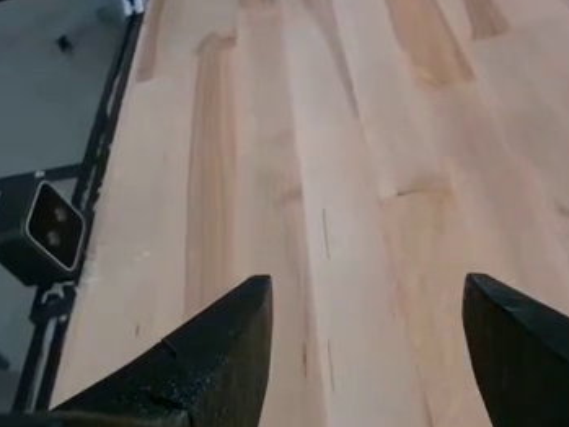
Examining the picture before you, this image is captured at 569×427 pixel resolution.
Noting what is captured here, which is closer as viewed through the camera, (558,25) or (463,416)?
(463,416)

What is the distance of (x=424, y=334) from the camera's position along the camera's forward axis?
25.4 centimetres

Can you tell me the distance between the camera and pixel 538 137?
0.316 m

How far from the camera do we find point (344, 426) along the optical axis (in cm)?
23.7

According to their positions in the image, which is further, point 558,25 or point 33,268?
point 558,25

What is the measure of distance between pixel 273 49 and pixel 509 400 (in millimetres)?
403

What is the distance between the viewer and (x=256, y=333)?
3.37 inches

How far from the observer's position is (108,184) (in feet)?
1.244

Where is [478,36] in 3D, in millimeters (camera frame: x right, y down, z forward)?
(149, -136, 397)

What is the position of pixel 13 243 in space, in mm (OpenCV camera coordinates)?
(-141, 16, 291)

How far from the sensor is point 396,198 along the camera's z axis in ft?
1.021

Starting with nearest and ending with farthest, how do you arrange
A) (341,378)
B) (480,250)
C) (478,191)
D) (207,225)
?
(341,378)
(480,250)
(478,191)
(207,225)

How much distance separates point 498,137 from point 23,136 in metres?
2.023

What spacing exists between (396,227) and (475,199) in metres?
0.048

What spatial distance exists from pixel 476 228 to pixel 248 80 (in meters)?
0.225

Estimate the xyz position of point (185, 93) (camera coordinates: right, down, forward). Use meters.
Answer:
(-0.078, -0.096, 0.433)

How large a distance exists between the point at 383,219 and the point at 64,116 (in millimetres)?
1975

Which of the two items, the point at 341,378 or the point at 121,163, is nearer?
the point at 341,378

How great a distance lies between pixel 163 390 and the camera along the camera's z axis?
0.062m

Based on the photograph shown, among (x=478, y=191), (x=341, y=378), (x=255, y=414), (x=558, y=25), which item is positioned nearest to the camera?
(x=255, y=414)

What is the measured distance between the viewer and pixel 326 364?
25.7cm

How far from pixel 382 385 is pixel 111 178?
24.1 cm

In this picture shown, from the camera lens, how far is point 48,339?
30.4cm
